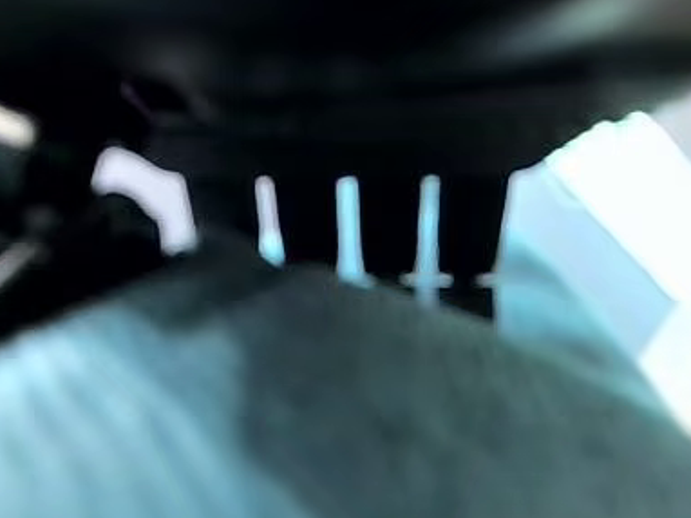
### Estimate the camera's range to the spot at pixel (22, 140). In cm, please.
approx. 9.0 centimeters

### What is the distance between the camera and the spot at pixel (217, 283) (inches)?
approx. 2.7 inches

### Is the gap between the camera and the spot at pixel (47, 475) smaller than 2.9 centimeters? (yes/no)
no

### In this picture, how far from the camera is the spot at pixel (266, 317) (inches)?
approx. 2.5 inches

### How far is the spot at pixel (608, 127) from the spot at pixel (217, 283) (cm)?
approx. 4.9 centimeters

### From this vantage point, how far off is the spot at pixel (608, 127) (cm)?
approx. 5.9 centimeters

